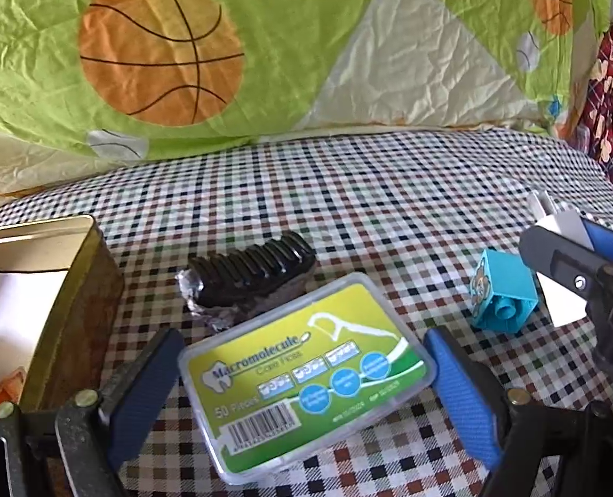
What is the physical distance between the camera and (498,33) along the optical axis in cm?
30.5

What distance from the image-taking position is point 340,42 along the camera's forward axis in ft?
0.91

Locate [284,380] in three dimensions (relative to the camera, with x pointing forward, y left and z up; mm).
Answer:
(95, 7, -41)

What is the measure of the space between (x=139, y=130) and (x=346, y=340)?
28.9cm

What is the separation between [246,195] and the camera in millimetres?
275

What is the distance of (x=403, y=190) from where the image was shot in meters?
0.28

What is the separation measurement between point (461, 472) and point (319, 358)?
9.4cm

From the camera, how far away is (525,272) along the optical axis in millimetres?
161

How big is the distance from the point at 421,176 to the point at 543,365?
0.21 meters

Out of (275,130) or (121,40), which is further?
(275,130)

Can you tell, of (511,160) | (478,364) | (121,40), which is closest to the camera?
(478,364)

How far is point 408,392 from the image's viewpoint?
92mm

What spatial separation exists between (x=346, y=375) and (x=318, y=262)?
122 millimetres

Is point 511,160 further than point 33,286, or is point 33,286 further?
point 511,160

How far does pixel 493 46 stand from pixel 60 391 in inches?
20.96

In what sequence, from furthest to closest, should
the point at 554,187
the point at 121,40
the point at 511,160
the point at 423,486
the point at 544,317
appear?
the point at 511,160
the point at 554,187
the point at 121,40
the point at 544,317
the point at 423,486

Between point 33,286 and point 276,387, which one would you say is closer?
point 276,387

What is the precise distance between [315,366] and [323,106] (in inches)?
11.51

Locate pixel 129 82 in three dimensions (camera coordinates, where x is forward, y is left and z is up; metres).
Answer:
(0.237, 0.161, 0.151)

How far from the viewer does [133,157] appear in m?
0.31

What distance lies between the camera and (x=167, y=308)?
18.3 cm

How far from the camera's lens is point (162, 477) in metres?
0.11

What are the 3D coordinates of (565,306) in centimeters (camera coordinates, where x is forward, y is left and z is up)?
(10.5, -11.0, -2.5)
